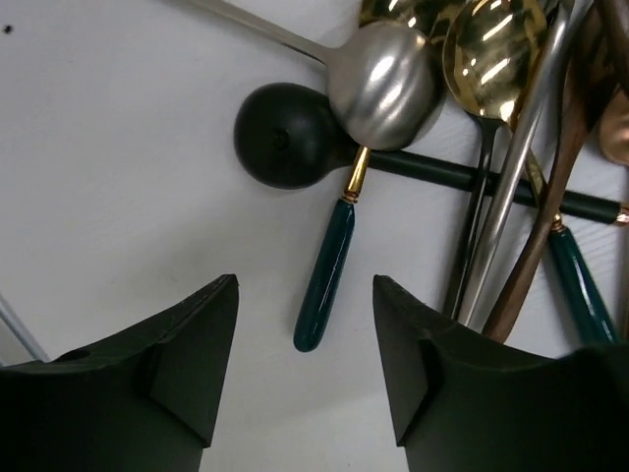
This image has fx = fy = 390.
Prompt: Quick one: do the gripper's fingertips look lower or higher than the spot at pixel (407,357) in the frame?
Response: Higher.

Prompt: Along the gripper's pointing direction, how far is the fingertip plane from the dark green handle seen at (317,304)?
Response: Roughly 0.015 meters.

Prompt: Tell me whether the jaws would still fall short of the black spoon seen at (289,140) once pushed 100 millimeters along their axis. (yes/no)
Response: No

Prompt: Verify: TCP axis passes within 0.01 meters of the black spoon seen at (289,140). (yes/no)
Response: No

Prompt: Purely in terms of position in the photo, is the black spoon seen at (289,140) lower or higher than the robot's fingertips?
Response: Higher.

